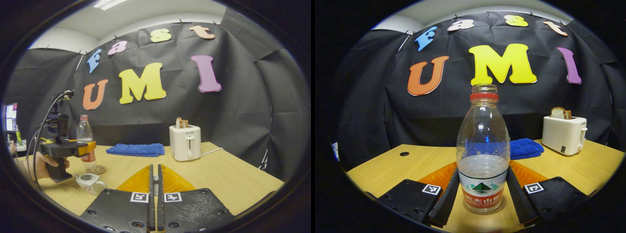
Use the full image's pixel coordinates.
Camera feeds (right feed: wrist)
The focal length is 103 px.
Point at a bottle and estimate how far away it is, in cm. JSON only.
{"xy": [483, 152], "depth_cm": 9.0}
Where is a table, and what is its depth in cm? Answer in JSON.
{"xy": [413, 161], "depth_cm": 31.8}
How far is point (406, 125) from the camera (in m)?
0.528
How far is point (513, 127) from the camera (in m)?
0.496
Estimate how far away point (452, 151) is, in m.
0.454
